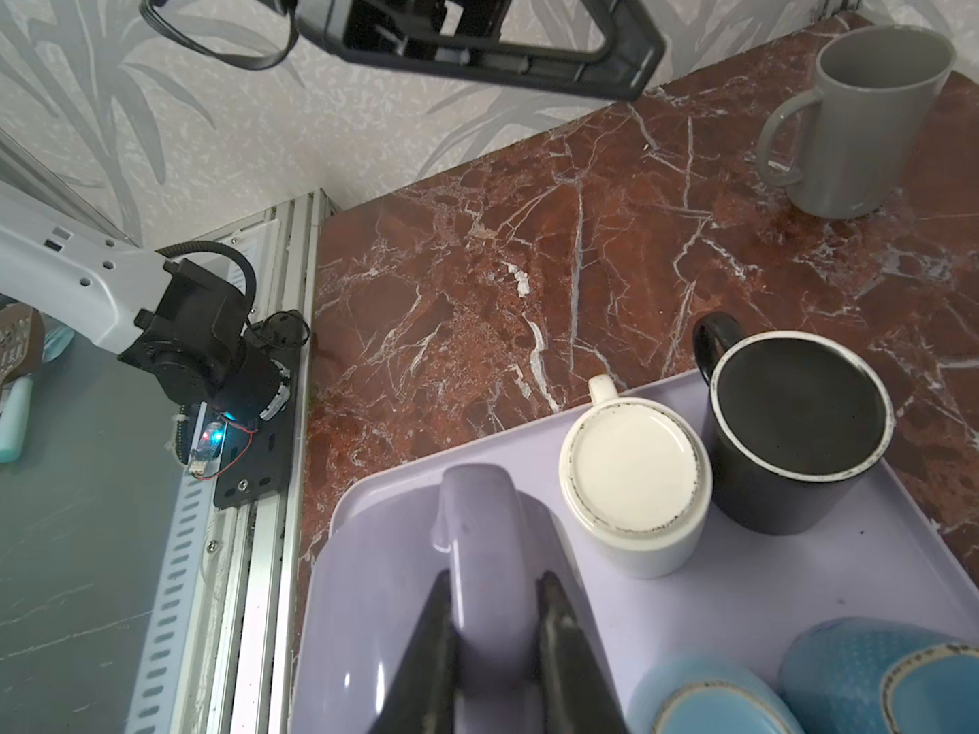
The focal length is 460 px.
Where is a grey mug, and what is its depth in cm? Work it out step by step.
Location: (883, 69)
Edge pixels: (807, 90), (913, 143)
Apparent span = sqrt((913 - 807)**2 + (143 - 90)**2) = 119 px
Real span ~ 8.5 cm
Distance = focal length * real span / apparent span = 460 * 8.5 / 119 = 32.9 cm
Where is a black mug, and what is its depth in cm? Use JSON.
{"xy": [801, 415], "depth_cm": 23.2}
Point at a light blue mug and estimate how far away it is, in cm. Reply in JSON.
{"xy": [869, 675], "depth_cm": 17.4}
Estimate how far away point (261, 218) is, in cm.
66.6
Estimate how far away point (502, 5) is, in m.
0.171
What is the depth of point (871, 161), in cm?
35.2
